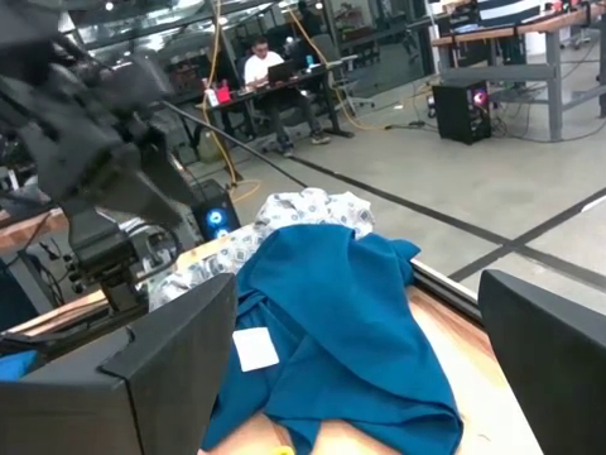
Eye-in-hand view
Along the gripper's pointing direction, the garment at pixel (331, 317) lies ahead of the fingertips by 29.6 centimeters.
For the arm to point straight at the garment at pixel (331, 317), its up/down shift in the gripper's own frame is 19.6 centimeters down.
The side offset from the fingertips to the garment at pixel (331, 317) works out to 0.8 centimeters to the left.
